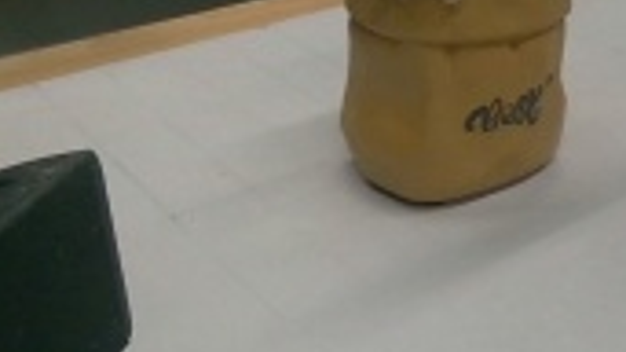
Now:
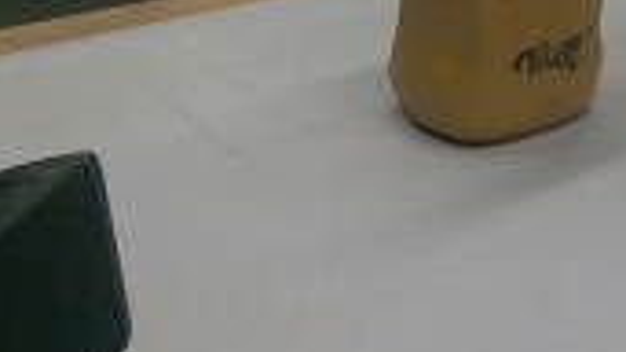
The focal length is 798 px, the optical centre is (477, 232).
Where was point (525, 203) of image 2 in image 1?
[477, 276]
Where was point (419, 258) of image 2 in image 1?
[356, 346]
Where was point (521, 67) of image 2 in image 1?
[474, 126]
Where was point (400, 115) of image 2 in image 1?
[353, 171]
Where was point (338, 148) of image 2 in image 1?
[284, 211]
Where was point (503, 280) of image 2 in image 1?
out of view
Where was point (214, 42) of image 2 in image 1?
[167, 86]
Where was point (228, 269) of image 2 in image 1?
out of view
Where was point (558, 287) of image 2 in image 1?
out of view
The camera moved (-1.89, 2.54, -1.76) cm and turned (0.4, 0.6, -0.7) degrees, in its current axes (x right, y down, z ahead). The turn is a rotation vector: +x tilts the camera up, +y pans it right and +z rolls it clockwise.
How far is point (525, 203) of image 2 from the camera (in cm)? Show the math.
Match in image 1: (477, 276)
Lens distortion: small
With the camera's turn undone = (477, 276) rotated by (-0.4, -0.6, 0.7) degrees = (468, 282)
Disparity in y = 282 - 203 = 79 px
Pixels from centre = 282 - 232 = 50 px
Depth = (focal length · move down - pixels from centre · move ahead) / disparity = (798 · 2.54 - 50 · (-1.76)) / 79 = (2026.92 - (-88)) / 79 = 2114.92 / 79 = 26.8 cm
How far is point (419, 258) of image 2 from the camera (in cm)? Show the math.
Match in image 1: (356, 346)
Lens distortion: small
With the camera's turn undone = (356, 346) rotated by (-0.4, -0.6, 0.7) degrees = (346, 350)
Disparity in y = 350 - 258 = 92 px
Pixels from centre = 350 - 232 = 118 px
Depth = (focal length · move down - pixels from centre · move ahead) / disparity = (798 · 2.54 - 118 · (-1.76)) / 92 = (2026.92 - (-207.68)) / 92 = 2234.6 / 92 = 24.3 cm
